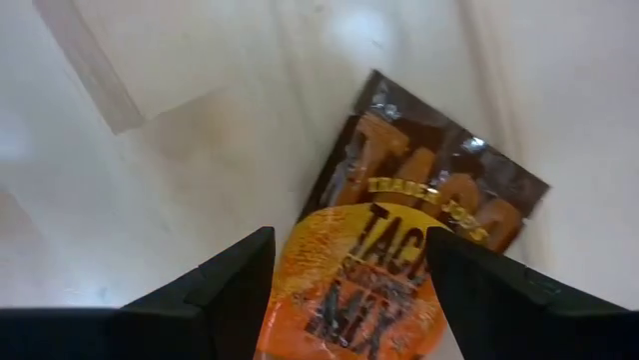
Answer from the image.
how far do the fingers have to go forward to get to the packet
I need it in mm. Number only.
6
Is the tool tip left of the packet? Answer yes or no.
Yes.
Determine, in the wrist camera frame, whether the TCP must shift up or down to point straight at the packet.
up
